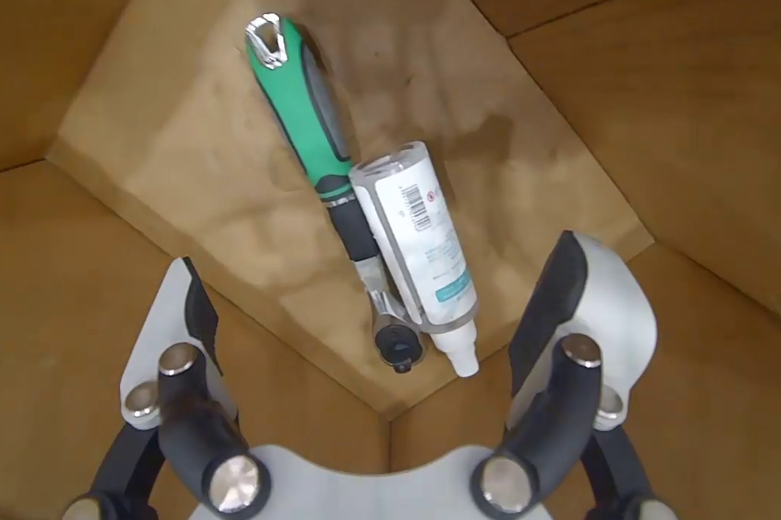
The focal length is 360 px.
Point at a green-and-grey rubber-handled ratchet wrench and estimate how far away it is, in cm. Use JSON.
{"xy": [290, 79], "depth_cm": 17.2}
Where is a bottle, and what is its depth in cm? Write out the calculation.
Pixel: (397, 189)
Edges: (393, 278), (461, 250)
Size in pixels = √((461 - 393)² + (278 - 250)²) = 74 px
Actual size ≈ 3.7 cm
Depth = focal length × actual size / size in pixels = 360 × 3.7 / 74 = 18.0 cm
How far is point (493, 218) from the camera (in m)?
0.212
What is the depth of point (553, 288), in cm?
9.4
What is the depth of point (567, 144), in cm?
19.6
